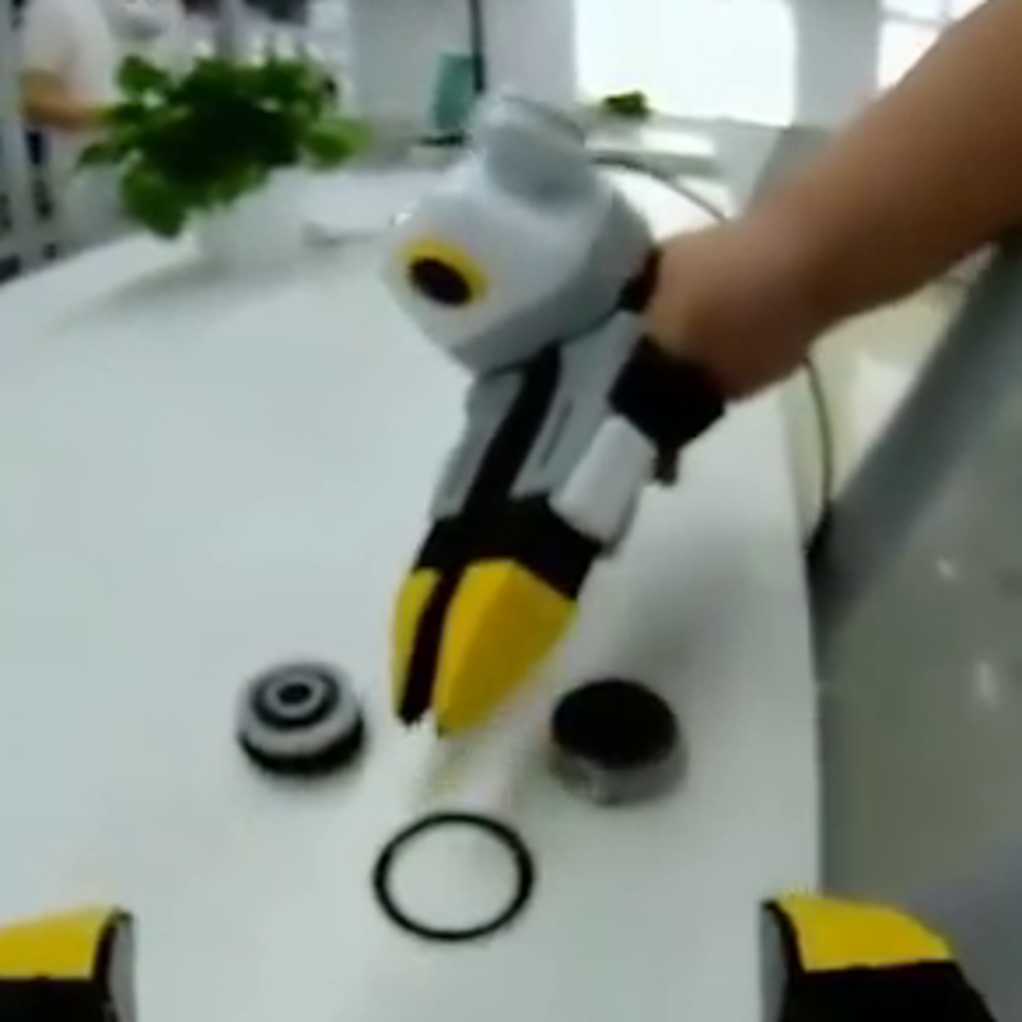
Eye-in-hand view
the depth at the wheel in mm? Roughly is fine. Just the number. 233
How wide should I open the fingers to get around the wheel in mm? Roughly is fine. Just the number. 41
